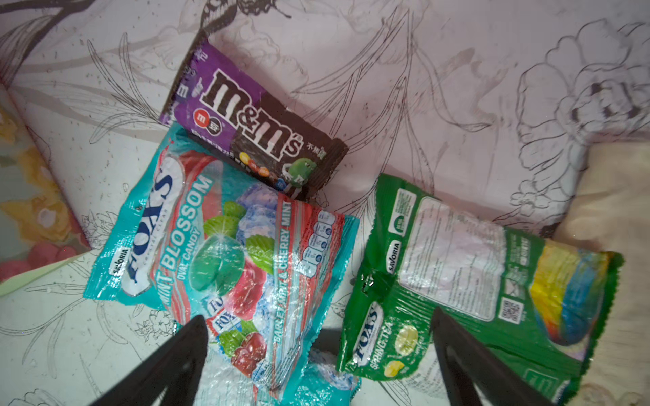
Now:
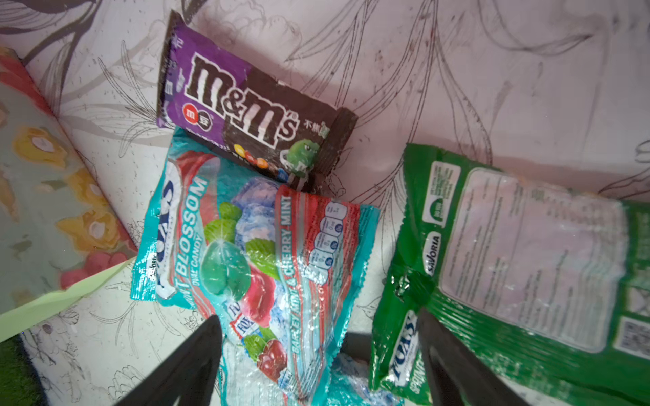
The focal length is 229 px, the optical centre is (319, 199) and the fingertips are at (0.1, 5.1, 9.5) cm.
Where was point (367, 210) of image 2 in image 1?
[349, 220]
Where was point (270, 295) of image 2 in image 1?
[258, 289]
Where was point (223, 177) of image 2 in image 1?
[228, 179]
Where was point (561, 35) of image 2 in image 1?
[475, 120]
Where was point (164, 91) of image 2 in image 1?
[176, 93]
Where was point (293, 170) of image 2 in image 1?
[291, 181]
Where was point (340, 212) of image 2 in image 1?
[329, 219]
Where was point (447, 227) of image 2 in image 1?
[405, 236]
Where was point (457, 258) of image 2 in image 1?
[411, 259]
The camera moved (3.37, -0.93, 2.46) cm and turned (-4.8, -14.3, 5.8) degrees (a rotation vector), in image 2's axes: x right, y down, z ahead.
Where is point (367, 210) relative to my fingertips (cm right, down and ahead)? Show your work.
Same point in image 1: (349, 220)
Lens distortion: small
Corrected for the turn = (349, 220) rotated by (4.8, 14.3, -5.8) degrees = (411, 195)
Shift in x = 411 - 367 = 44 px
Pixels from centre = 411 - 319 = 92 px
Depth = (focal length * move right - pixels from centre * move ahead) / shift = (229 * 3.37 - 92 * 2.46) / 44 = (771.73 - 226.32) / 44 = 545.41 / 44 = 12.4 cm
Right of the camera = (x - centre x) * depth / focal length = (367 - 319) * 12.4 / 229 = 2.6 cm
Down from the camera = (y - centre y) * depth / focal length = (210 - 199) * 12.4 / 229 = 0.6 cm
Offset = (right, down, depth) - fingertips = (2.6, 0.6, 12.4) - (0.1, 5.1, 9.5) = (2.5, -4.5, 2.9) cm
Would the fingertips close on that exact spot? no
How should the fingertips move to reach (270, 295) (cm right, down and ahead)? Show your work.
Same point in image 1: (258, 289)
Lens distortion: small
Corrected for the turn = (258, 289) rotated by (4.8, 14.3, -5.8) degrees = (325, 268)
Shift in x = 325 - 270 = 55 px
Pixels from centre = 325 - 319 = 6 px
Depth = (focal length * move right - pixels from centre * move ahead) / shift = (229 * 3.37 - 6 * 2.46) / 55 = (771.73 - 14.76) / 55 = 756.97 / 55 = 13.8 cm
Right of the camera ≈ -3.0 cm
Down from the camera ≈ 5.4 cm
Offset = (right, down, depth) - fingertips = (-3.0, 5.4, 13.8) - (0.1, 5.1, 9.5) = (-3.1, 0.3, 4.3) cm
Would the fingertips close on that exact spot? no
